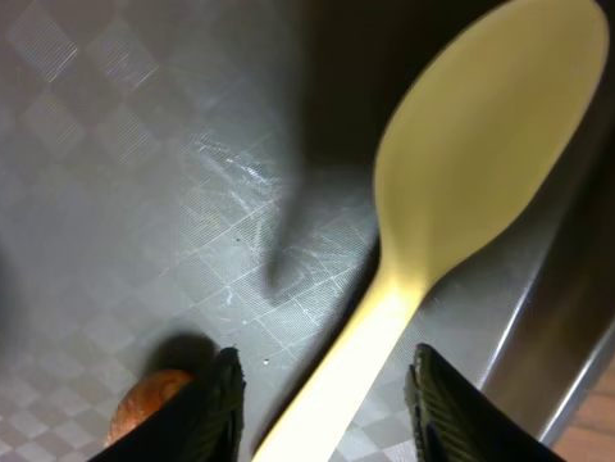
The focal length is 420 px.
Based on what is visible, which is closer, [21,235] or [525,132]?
[525,132]

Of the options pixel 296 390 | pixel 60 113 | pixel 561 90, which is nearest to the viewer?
pixel 561 90

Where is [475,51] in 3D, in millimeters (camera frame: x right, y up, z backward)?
(31, 33, -75)

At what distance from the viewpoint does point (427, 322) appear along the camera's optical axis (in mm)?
107

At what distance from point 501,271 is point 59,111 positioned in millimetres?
110

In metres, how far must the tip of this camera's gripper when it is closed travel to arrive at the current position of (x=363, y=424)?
0.044

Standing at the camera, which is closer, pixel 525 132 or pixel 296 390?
pixel 525 132

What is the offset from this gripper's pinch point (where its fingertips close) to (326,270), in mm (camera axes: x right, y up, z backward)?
(2, 25, -10)

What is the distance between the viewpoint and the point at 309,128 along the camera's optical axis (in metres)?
0.090

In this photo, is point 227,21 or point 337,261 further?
point 337,261

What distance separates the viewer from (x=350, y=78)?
0.084 metres

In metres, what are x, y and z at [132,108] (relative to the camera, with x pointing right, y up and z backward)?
(-0.039, 0.027, -0.093)

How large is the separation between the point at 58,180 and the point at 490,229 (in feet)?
0.340

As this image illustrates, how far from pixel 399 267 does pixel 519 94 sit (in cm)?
4.3

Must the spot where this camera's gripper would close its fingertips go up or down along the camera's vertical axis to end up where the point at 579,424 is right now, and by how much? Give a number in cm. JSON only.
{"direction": "down", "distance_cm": 2.2}

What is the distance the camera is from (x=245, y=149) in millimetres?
94

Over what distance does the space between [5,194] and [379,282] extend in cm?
9.8

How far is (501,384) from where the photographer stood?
110mm

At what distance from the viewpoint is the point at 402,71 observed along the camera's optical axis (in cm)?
8.2

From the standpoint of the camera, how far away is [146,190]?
0.336ft

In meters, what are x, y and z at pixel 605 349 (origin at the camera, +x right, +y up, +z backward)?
(0.072, -0.028, -0.097)

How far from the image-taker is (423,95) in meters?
0.080

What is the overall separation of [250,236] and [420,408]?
5.6 centimetres

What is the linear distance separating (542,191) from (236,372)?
77 mm

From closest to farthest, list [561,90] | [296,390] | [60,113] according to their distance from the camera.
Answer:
[561,90] → [60,113] → [296,390]

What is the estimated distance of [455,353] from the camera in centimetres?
11.1

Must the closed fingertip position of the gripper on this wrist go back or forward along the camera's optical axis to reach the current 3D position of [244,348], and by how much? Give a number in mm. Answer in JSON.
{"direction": "forward", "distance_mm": 26}
